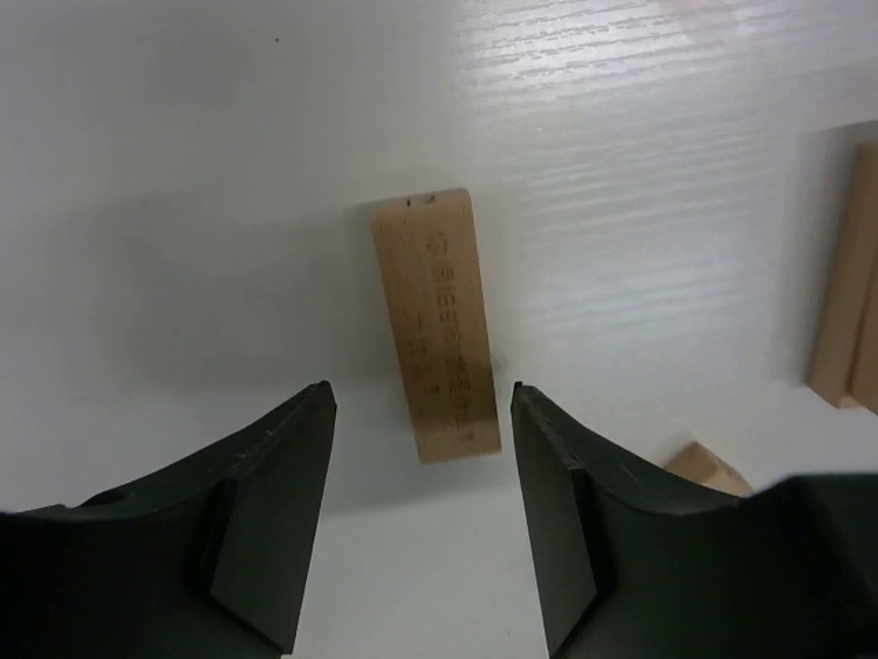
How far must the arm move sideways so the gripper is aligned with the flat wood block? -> Should be 0.2 inches right.
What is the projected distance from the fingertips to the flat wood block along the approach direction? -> Around 0.4 inches to go.
